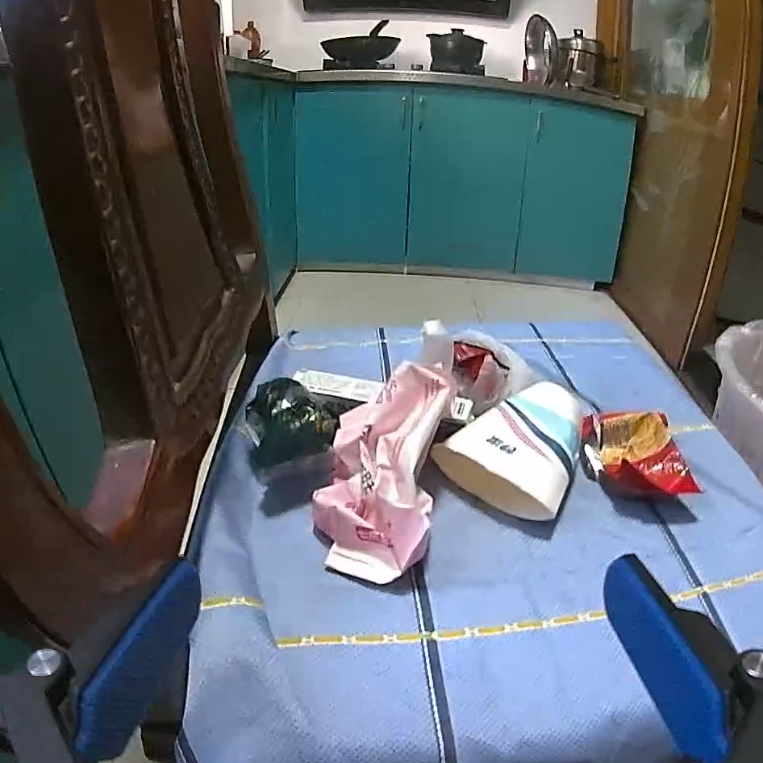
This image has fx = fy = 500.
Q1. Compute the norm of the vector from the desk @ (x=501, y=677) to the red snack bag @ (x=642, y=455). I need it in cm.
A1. 18.5

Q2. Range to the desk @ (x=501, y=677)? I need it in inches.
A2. 8.4

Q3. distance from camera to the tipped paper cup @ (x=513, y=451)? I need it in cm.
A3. 30.2

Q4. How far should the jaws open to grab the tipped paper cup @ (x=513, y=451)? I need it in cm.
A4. 8.4

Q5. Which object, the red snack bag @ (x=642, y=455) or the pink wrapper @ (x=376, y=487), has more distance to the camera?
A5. red snack bag

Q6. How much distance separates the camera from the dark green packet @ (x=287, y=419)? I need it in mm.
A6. 306

